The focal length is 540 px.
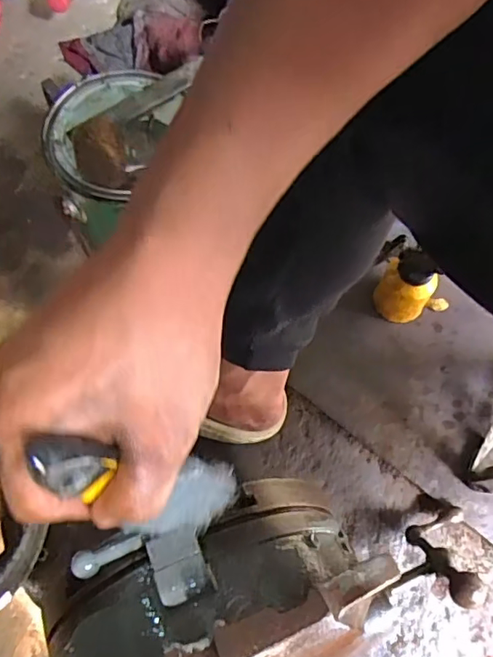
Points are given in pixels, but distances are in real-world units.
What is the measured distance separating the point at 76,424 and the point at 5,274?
26.17 inches

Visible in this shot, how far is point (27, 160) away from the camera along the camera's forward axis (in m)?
0.862

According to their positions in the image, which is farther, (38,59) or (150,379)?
(38,59)

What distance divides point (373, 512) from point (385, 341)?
21.5 centimetres

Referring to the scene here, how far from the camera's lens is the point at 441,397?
649mm

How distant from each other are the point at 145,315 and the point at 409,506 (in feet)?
1.710

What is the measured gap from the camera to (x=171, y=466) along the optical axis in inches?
7.65

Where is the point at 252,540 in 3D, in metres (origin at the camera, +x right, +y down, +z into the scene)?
(0.005, 0.144, 0.353)

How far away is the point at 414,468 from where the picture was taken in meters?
0.614

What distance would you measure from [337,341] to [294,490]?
12.28 inches

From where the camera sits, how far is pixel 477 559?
23.07 inches

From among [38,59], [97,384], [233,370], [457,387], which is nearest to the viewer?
[97,384]

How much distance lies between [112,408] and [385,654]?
526 millimetres

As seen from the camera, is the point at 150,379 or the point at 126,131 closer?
the point at 150,379

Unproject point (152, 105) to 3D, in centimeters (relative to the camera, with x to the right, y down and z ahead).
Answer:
(-9.6, -22.8, 58.4)

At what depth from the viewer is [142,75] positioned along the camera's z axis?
61.0 centimetres

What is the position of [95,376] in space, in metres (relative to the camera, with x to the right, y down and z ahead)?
(-0.049, 0.017, 0.179)

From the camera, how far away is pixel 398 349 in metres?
0.685

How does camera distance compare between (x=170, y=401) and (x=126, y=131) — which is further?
(x=126, y=131)

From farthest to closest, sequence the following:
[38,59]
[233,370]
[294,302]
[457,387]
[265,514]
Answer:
[38,59] → [457,387] → [233,370] → [294,302] → [265,514]

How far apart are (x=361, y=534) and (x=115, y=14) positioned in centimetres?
99.9

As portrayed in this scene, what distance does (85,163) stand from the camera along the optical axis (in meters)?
0.525

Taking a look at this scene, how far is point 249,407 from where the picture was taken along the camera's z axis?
56.6 cm
